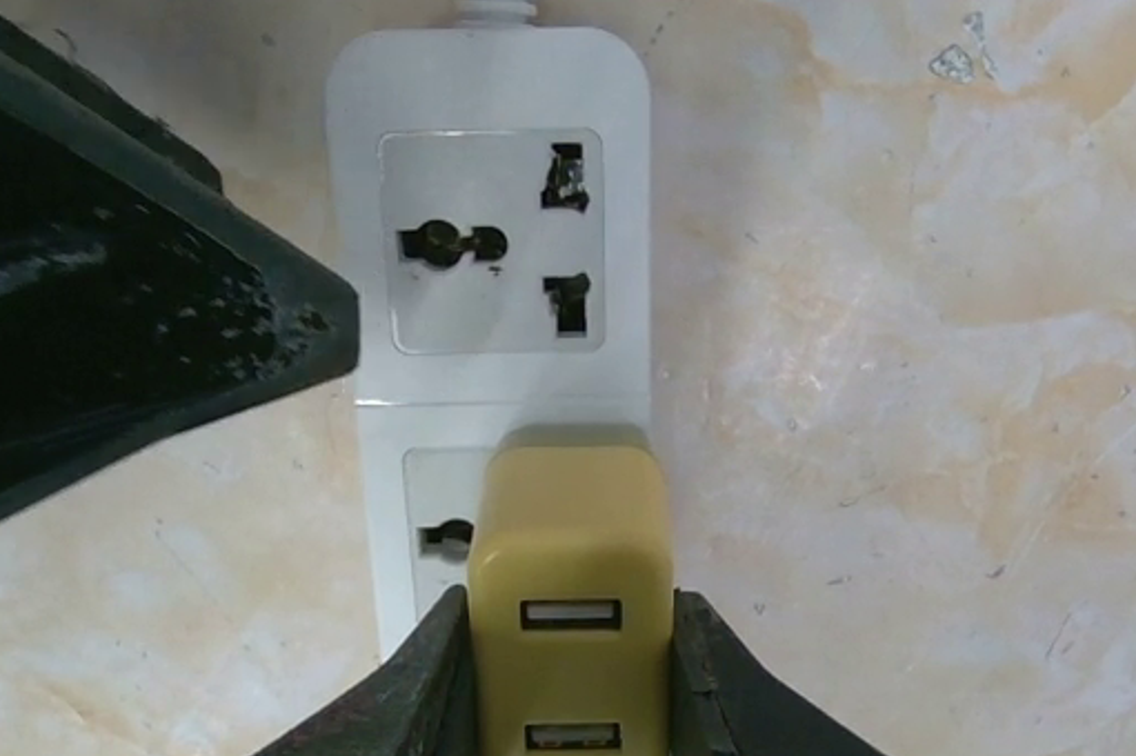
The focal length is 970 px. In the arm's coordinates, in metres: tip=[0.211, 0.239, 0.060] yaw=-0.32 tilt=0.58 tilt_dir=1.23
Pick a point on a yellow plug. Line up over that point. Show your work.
Yellow plug: at (568, 565)
Where the gripper would land: (586, 603)
Offset right in the image ≈ -0.002 m
Offset up in the image ≈ 0.017 m
Image right, in the arm's axes = (cos(yaw), sin(yaw)) = (cos(-0.32), sin(-0.32)) = (0.949, -0.315)
Image up, in the arm's axes = (-sin(yaw), cos(yaw)) = (0.315, 0.949)
Move = offset right · image right + offset up · image up = -0.002 · (0.949, -0.315) + 0.017 · (0.315, 0.949) = (0.003, 0.017) m
New position = tip + move = (0.211, 0.239) + (0.003, 0.017) = (0.214, 0.256) m
Length of the move = √(0.003² + 0.017²) = 0.017 m
Lined up already (within 0.02 m)? 0.017 < 0.02, so yes
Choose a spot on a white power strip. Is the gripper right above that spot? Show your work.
White power strip: at (490, 118)
Where the gripper would land: (586, 603)
Offset right in the image ≈ -0.014 m
Offset up in the image ≈ 0.072 m
Image right, in the arm's axes = (cos(yaw), sin(yaw)) = (cos(-0.32), sin(-0.32)) = (0.949, -0.315)
Image up, in the arm's axes = (-sin(yaw), cos(yaw)) = (0.315, 0.949)
Move = offset right · image right + offset up · image up = -0.014 · (0.949, -0.315) + 0.072 · (0.315, 0.949) = (0.009, 0.073) m
New position = tip + move = (0.211, 0.239) + (0.009, 0.073) = (0.220, 0.312) m
Length of the move = √(0.009² + 0.073²) = 0.074 m
Lined up (within 0.02 m)? 0.074 ≥ 0.02, so no
